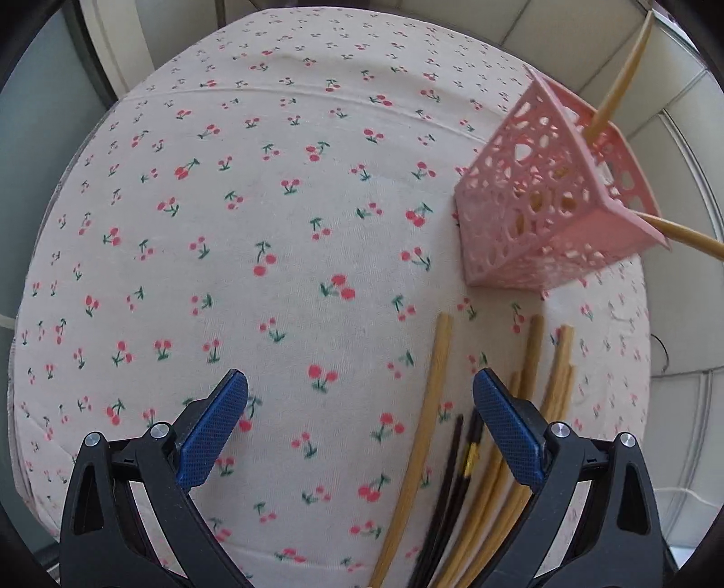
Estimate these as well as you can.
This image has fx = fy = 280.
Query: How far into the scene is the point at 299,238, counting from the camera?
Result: Seen from the camera, the point at 299,238 lies at a depth of 5.6 in.
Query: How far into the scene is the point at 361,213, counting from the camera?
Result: Seen from the camera, the point at 361,213 lies at a depth of 6.0 in.
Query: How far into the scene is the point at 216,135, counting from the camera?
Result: Seen from the camera, the point at 216,135 lies at a depth of 5.9 in.
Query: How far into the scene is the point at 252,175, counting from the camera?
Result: Seen from the camera, the point at 252,175 lies at a depth of 5.8 in.
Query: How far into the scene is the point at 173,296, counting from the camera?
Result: Seen from the camera, the point at 173,296 lies at a depth of 4.9 in.
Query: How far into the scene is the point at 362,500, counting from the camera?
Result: Seen from the camera, the point at 362,500 lies at a depth of 4.6 in.
